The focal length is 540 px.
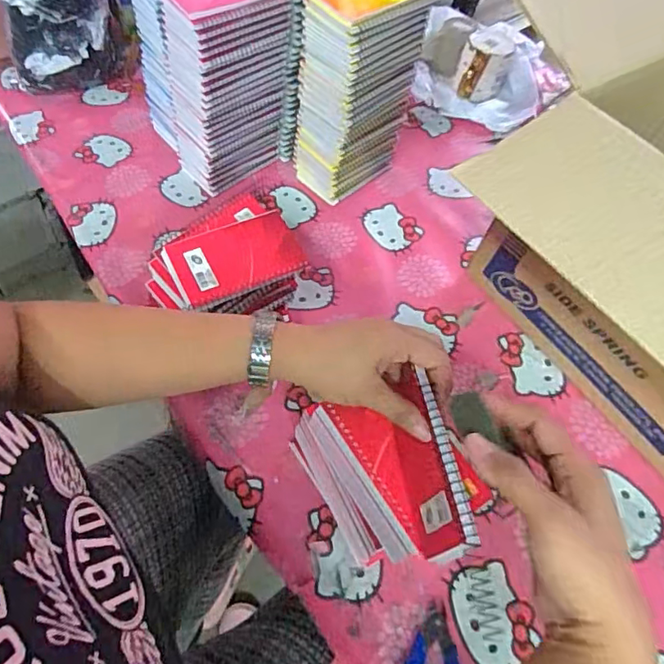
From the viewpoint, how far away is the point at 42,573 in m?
0.279

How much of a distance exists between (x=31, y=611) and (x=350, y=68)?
581 mm

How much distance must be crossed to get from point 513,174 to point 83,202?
0.569 metres

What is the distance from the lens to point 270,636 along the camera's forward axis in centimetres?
56.7

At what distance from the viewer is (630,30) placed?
60.2 centimetres

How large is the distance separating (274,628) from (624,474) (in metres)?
0.395

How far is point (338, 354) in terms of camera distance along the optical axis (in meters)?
0.406

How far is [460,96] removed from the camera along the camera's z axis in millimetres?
913

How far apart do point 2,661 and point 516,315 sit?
0.640 m

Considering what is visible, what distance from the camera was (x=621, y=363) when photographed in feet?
2.067

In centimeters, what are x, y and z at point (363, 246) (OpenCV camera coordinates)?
(4.1, -12.5, 76.0)

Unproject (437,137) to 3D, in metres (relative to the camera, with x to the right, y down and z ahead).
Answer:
(0.171, -0.326, 0.881)

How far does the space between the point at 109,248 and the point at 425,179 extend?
19.16 inches

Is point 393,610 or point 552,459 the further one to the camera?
point 393,610

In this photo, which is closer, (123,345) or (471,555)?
(123,345)

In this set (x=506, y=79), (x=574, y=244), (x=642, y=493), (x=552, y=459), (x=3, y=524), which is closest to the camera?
(x=3, y=524)

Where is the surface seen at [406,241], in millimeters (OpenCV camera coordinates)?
(101, -135, 772)

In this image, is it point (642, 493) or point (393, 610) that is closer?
point (393, 610)

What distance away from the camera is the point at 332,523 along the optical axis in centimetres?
57.7

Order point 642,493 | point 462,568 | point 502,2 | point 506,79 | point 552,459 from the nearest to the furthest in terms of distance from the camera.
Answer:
1. point 552,459
2. point 462,568
3. point 642,493
4. point 506,79
5. point 502,2

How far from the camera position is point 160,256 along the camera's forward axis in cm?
52.6

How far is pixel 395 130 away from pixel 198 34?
1.116 ft

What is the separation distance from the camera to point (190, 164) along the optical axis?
760mm
